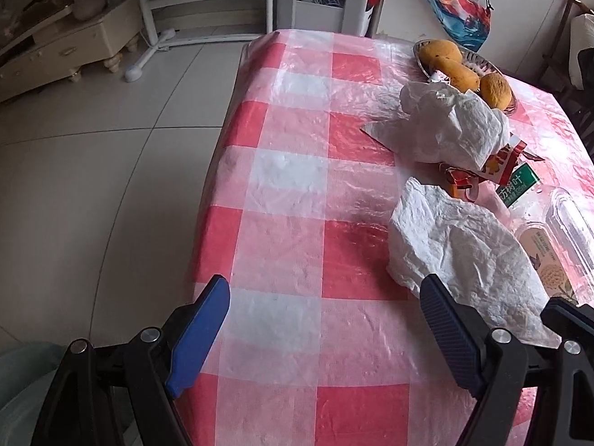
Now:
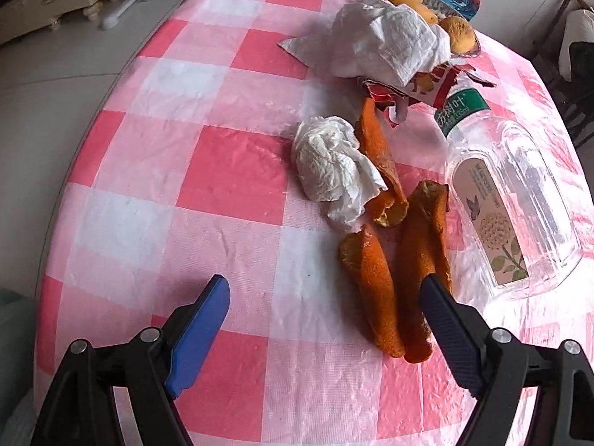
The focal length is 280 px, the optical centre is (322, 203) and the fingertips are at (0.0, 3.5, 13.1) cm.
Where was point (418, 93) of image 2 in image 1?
[487, 173]
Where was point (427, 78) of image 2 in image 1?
[493, 161]
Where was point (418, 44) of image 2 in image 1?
[488, 133]
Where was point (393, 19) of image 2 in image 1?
[465, 109]
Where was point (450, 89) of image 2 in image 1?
[512, 170]
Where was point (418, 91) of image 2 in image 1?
[487, 172]
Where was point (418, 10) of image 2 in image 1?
[467, 79]
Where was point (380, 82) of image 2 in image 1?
[459, 168]
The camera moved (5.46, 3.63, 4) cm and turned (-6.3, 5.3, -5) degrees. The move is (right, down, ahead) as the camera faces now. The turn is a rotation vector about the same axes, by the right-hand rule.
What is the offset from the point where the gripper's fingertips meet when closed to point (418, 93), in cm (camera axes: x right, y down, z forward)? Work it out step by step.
In image 1: (487, 173)
Lens distortion: too large to triangulate
Depth by eye ~ 16.4 cm
Right of the camera ~ 6.2 cm
Down from the camera ~ -7.2 cm
Offset = (right, down, depth) - fingertips = (6.2, -7.2, 16.4) - (0.0, 3.5, 13.1) = (6.2, -10.7, 3.3) cm
Between the fingers? no
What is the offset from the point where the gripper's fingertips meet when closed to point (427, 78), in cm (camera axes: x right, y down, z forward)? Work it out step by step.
In image 1: (493, 161)
Lens distortion: too large to triangulate
Depth by eye ~ 15.8 cm
Right of the camera ~ 6.7 cm
Down from the camera ~ -8.0 cm
Offset = (right, down, depth) - fingertips = (6.7, -8.0, 15.8) - (0.0, 3.5, 13.1) = (6.7, -11.5, 2.7) cm
Between the fingers? no
